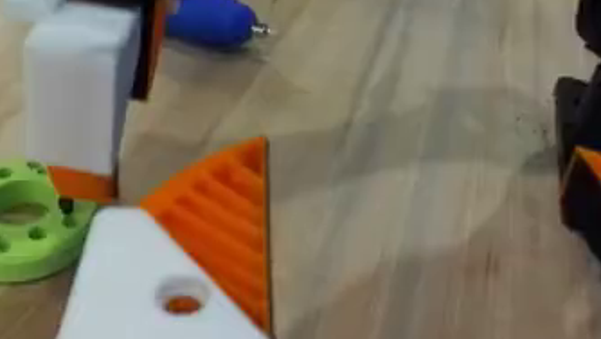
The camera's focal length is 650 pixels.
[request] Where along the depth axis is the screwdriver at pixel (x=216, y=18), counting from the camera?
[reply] roughly 54.1 cm
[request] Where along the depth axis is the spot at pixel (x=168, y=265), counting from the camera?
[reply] roughly 13.9 cm
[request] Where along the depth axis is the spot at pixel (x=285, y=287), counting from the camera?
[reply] roughly 37.0 cm
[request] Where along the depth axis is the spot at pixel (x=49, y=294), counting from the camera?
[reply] roughly 34.3 cm
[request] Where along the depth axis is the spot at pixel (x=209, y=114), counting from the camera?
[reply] roughly 49.0 cm
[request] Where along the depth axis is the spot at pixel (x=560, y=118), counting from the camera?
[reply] roughly 51.7 cm
